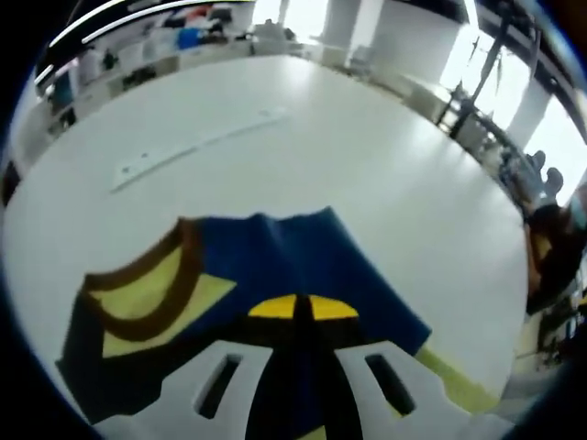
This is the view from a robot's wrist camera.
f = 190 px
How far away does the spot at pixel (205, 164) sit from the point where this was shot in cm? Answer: 20.1cm
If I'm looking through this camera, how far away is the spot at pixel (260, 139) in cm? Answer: 24.1cm
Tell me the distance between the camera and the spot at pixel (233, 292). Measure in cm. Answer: 12.5cm
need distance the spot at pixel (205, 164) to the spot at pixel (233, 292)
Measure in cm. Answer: 14.9cm
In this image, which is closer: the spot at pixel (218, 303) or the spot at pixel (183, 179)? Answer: the spot at pixel (218, 303)
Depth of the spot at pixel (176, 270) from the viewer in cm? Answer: 12.5cm
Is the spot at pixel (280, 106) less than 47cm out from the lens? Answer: yep
